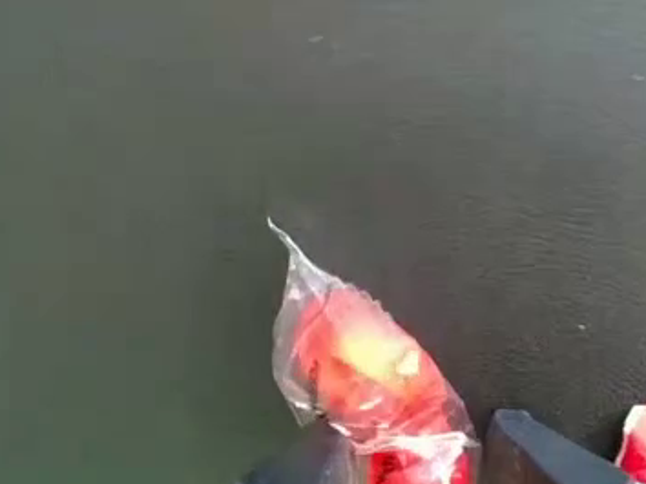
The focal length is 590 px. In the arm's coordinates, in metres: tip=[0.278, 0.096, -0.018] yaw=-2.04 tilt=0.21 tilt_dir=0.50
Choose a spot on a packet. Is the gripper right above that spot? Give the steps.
Packet: at (356, 375)
Going straight down, the gripper lands at: (429, 428)
Offset right in the image ≈ -0.011 m
Offset up in the image ≈ 0.015 m
Image right, in the arm's axes = (cos(yaw), sin(yaw)) = (cos(-2.04), sin(-2.04)) = (-0.452, -0.892)
Image up, in the arm's axes = (-sin(yaw), cos(yaw)) = (0.892, -0.452)
Move = offset right · image right + offset up · image up = -0.011 · (-0.452, -0.892) + 0.015 · (0.892, -0.452) = (0.018, 0.003) m
Target = tip + move = (0.278, 0.096) + (0.018, 0.003) = (0.296, 0.099) m
Length of the move = √(0.018² + 0.003²) = 0.018 m
Lined up (within 0.02 m)? 0.018 < 0.02, so yes
